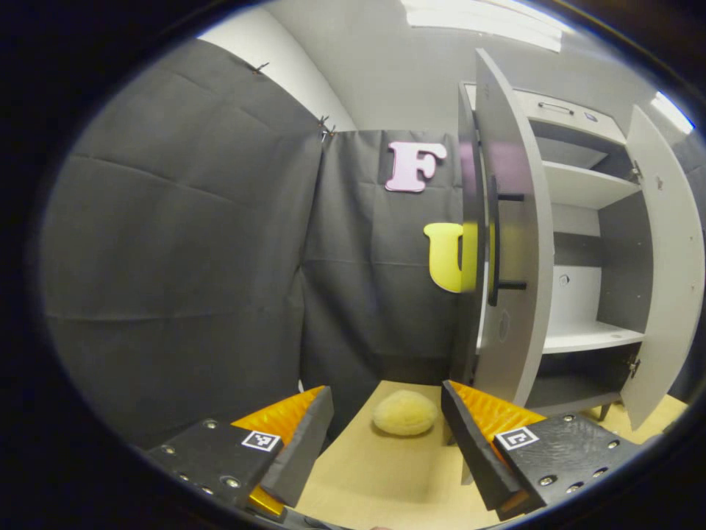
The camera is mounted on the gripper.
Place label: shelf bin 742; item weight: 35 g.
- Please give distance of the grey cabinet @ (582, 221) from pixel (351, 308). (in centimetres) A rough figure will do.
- About 98 cm
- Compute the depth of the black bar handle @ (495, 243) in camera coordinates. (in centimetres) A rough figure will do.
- About 20 cm
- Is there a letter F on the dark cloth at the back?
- Yes, a pale pink letter F is on the dark cloth.
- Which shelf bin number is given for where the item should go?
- Shelf bin 742.
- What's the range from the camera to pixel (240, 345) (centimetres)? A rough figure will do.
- About 68 cm
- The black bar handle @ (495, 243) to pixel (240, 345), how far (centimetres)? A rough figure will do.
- About 78 cm
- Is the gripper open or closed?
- It is open.
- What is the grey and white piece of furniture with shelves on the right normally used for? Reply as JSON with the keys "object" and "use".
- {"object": "cabinet", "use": "storing things on shelves behind doors"}
